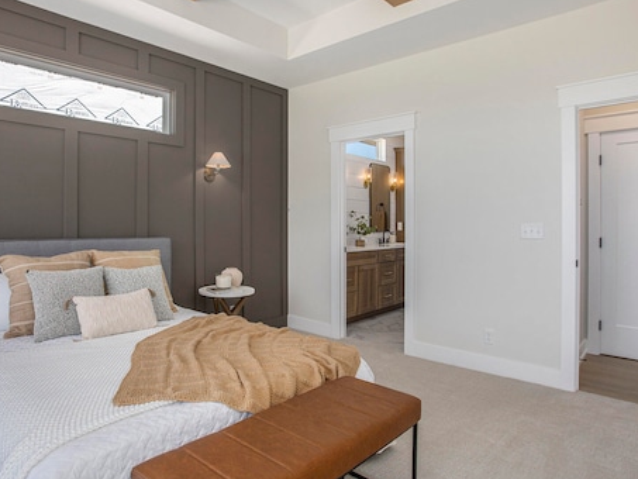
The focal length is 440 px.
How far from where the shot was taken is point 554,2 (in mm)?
3027

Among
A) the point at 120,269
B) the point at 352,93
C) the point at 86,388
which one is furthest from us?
the point at 352,93

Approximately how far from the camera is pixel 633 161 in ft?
12.9

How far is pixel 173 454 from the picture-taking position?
55.4 inches

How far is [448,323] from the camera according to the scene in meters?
3.86

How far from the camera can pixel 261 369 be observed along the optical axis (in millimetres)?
1960

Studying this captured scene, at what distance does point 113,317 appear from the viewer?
2532 millimetres

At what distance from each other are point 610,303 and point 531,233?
4.71ft

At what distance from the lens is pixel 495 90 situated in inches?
140

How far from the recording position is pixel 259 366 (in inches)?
78.4

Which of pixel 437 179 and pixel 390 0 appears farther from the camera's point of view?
pixel 437 179

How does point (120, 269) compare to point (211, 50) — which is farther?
point (211, 50)

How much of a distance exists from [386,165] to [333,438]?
567cm

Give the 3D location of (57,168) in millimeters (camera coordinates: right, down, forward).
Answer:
(-1951, -531, 3184)

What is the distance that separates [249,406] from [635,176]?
13.1ft

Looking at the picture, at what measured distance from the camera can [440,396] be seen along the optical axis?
3.11 meters

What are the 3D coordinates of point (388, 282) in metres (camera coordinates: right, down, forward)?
(0.92, 0.57, 5.87)

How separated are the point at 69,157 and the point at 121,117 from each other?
596 mm

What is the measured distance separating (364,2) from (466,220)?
2001 mm

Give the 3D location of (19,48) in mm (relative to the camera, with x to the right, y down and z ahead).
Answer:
(-2079, -1323, 2936)

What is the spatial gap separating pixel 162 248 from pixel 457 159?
8.66ft

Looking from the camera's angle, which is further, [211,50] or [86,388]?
[211,50]

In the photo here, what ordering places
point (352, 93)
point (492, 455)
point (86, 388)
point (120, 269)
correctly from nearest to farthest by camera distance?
point (86, 388) < point (492, 455) < point (120, 269) < point (352, 93)
